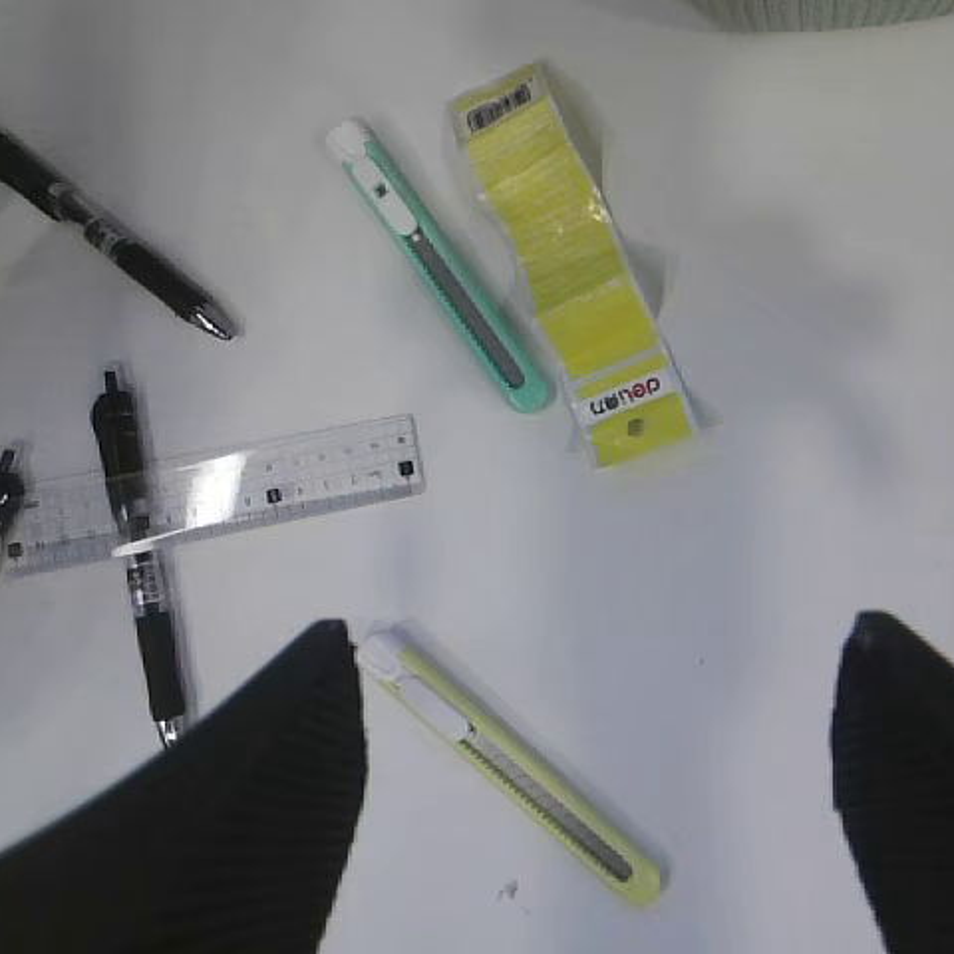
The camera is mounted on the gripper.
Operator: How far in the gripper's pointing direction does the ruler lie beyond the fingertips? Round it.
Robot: 0.22 meters
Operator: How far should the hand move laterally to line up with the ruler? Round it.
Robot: 0.08 meters left
